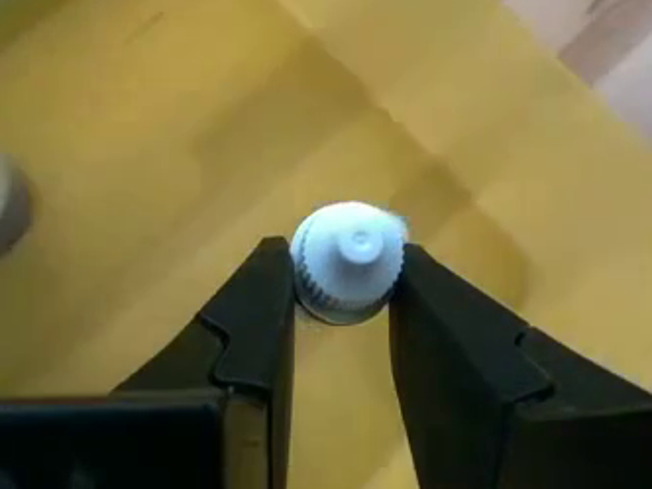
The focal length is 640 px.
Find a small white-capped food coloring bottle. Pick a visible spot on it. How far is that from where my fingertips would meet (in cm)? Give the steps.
Where the fingertips would meet: pixel (358, 277), depth ≈ 11.0 cm
Small white-capped food coloring bottle: pixel (348, 260), depth ≈ 9.3 cm
Ahead = object depth - fingertip depth = 9.3 - 11.0 = -1.7 cm
Right of the fingertips ≈ -0.3 cm
Down from the fingertips ≈ -0.5 cm
Distance = √(ahead² + right² + down²) = √((-1.7)² + (-0.3)² + (-0.5)²) = 1.8 cm
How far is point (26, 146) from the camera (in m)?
0.19
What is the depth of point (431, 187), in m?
0.20
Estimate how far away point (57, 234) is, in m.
0.18
